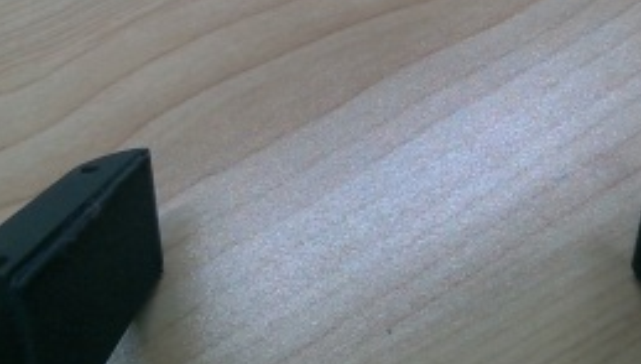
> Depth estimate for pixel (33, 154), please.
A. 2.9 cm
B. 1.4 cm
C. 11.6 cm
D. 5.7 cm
C. 11.6 cm
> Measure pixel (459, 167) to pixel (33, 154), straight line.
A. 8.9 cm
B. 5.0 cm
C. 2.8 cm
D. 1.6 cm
A. 8.9 cm
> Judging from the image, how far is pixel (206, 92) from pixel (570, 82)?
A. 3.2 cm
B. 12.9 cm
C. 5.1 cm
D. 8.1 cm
D. 8.1 cm
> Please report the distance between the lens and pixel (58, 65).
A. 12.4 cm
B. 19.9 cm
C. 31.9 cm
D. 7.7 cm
A. 12.4 cm
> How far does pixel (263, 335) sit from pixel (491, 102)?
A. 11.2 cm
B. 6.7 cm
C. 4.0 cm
B. 6.7 cm
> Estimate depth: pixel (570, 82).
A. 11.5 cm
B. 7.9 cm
A. 11.5 cm
